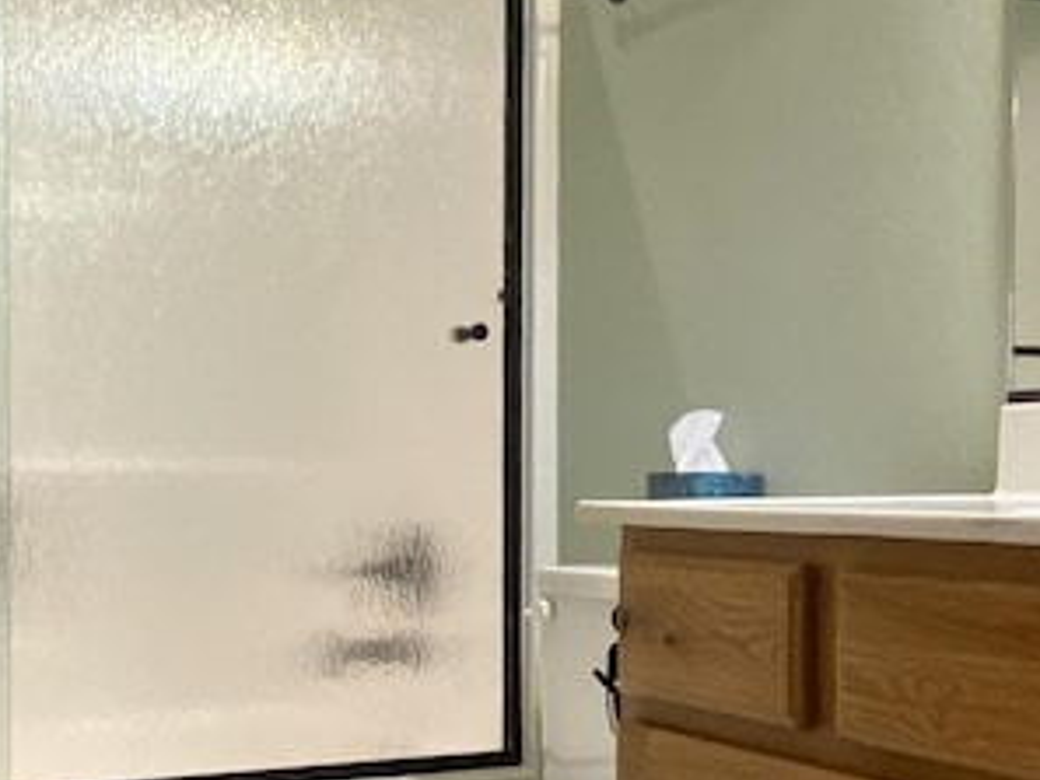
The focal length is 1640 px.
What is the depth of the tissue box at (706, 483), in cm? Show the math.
Endpoints: (646, 486), (766, 484)
True size: about 14.4 cm
Apparent size = sqrt((766 - 646)^2 + (486 - 484)^2) = 120 px
Depth = focal length * true size / apparent size = 1640 * 14.4 / 120 = 196.8 cm
